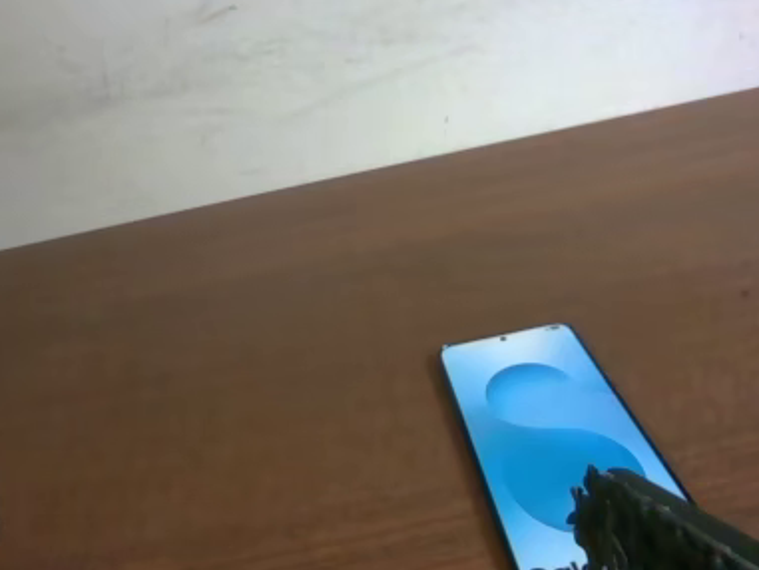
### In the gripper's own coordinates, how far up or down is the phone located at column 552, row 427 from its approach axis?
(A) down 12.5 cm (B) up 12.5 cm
A

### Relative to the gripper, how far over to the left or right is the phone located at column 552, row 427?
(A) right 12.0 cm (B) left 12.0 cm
A

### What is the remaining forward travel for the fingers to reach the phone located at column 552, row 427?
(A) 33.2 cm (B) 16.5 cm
B

